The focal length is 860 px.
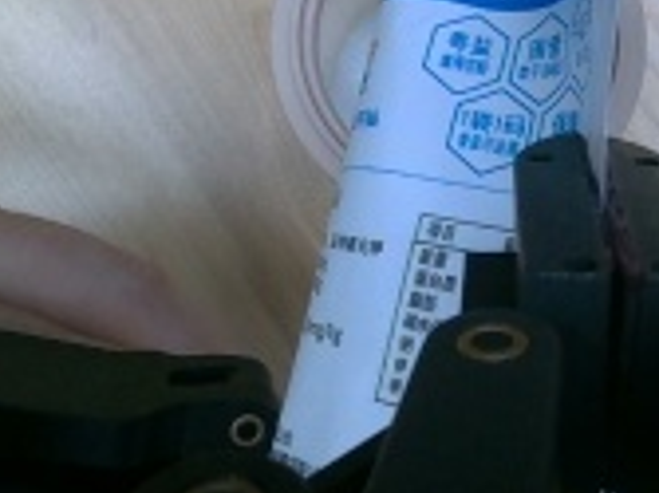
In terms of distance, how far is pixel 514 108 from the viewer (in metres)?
0.134

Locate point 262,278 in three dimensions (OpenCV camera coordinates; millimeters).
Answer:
(-19, 9, 276)

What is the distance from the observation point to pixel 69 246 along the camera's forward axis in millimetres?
182

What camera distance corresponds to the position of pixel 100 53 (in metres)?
0.282

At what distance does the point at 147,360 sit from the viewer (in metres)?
0.144

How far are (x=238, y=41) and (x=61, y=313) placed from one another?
0.408 ft

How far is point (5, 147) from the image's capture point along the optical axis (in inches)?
11.28

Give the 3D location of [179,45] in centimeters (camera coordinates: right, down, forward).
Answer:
(-4.5, -6.3, 27.8)

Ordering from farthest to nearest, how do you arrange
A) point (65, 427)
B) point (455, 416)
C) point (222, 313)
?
point (222, 313) > point (65, 427) > point (455, 416)

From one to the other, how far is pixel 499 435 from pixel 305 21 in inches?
5.25

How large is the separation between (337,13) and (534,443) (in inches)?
5.36

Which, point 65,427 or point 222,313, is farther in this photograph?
point 222,313

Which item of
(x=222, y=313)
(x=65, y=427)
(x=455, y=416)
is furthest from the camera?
(x=222, y=313)

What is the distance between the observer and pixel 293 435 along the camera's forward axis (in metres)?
0.115

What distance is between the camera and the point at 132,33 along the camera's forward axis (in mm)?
280

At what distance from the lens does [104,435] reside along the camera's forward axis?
130mm

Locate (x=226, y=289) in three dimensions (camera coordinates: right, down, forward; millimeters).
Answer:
(-30, 13, 278)

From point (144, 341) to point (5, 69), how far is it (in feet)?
0.463

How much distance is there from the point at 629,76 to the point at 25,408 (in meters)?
0.125

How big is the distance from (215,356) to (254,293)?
13.2cm

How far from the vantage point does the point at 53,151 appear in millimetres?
284

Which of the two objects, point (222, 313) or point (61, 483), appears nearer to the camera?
point (61, 483)
